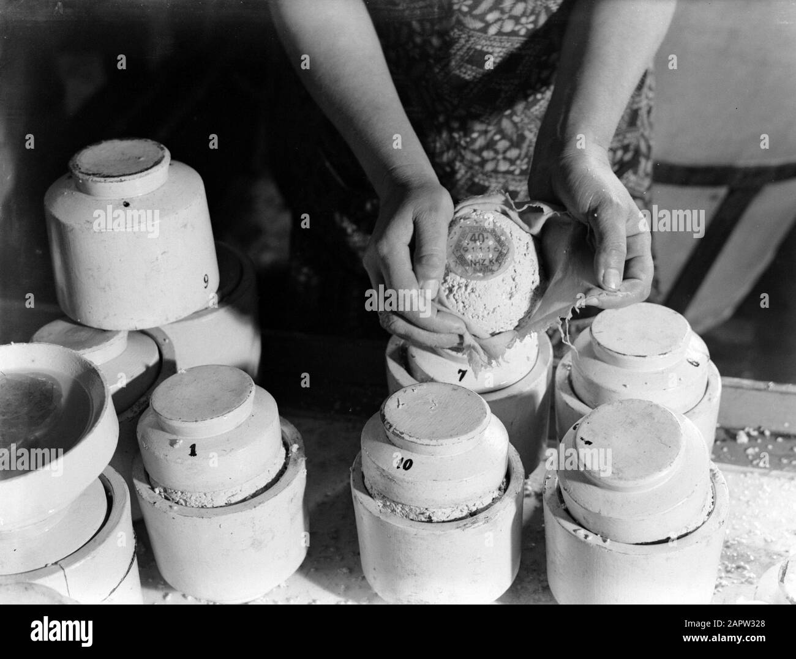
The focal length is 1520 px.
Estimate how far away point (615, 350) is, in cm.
140.1
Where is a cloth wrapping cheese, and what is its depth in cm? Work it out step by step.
Position in the image: (554, 267)
Opposite edges: (477, 371), (564, 210)
Size in pixels = sqrt((564 - 477)^2 + (371 - 210)^2) = 183 px
Real size ≈ 16.9 cm
Distance = focal length * real size / size in pixels = 1520 * 16.9 / 183 = 140.4 cm
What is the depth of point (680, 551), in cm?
127.5
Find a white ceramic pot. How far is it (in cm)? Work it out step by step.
Position in the image: (437, 497)
Opposite edges: (429, 383), (445, 603)
Size in pixels = sqrt((445 - 429)^2 + (603 - 383)^2) = 221 px
Real size ≈ 19.1 cm
Distance = focal length * real size / size in pixels = 1520 * 19.1 / 221 = 131.4 cm
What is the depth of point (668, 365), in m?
1.406
